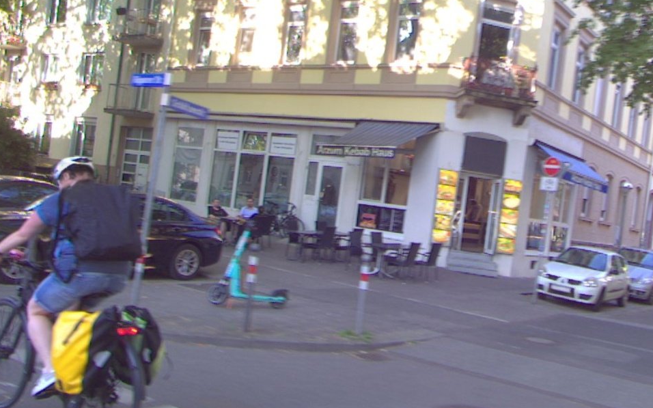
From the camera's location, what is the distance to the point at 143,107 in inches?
1116

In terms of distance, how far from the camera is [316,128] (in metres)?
22.7

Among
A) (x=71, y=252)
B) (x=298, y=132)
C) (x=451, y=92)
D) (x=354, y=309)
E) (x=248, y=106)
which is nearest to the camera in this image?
(x=71, y=252)

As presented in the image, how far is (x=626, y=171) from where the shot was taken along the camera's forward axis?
27.4 meters

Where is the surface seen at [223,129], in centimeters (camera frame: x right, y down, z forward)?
(-367, -260, 2578)

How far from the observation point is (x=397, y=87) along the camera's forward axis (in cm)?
2064

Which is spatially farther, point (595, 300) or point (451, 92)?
point (451, 92)

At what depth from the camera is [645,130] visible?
29.7m

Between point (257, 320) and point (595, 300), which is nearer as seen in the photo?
point (257, 320)

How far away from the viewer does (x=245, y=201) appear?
2476 cm

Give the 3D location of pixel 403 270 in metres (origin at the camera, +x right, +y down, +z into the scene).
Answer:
(1.86, 1.54, 16.06)

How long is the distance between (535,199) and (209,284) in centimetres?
1354

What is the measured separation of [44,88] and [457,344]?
2969 cm

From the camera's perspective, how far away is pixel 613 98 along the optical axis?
25207 millimetres

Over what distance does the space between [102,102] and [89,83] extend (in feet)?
5.46

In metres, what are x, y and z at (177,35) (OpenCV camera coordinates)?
(-5.68, -6.35, 27.99)

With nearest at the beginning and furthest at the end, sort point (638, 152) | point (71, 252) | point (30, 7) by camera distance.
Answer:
point (71, 252)
point (638, 152)
point (30, 7)

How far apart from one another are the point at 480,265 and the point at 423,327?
32.1ft

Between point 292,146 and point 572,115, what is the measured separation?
9.59 meters

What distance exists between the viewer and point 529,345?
9252 mm

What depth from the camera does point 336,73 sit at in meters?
22.3

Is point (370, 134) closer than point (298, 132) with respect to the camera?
Yes

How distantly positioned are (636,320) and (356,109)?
10.9 metres
